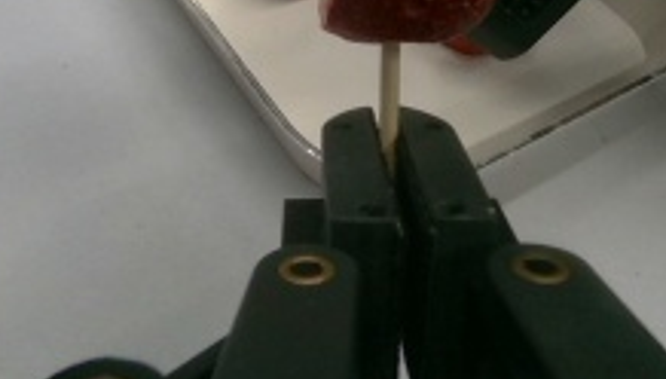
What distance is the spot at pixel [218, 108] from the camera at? 0.165 m
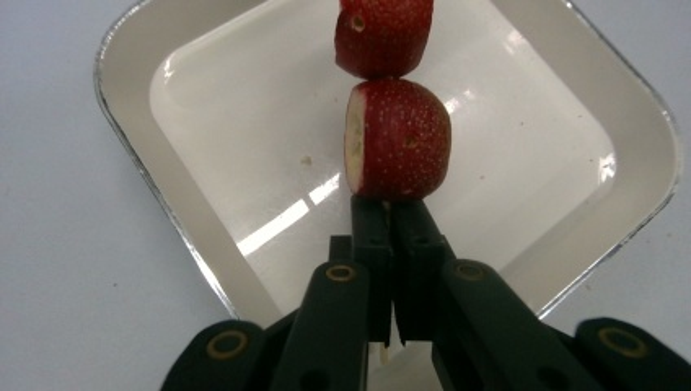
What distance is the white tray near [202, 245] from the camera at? 0.100 m
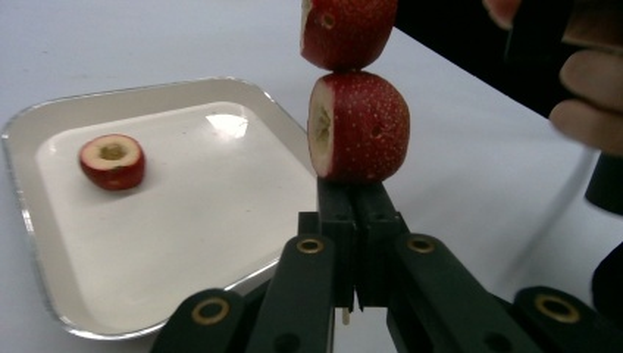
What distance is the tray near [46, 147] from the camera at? 0.175 m
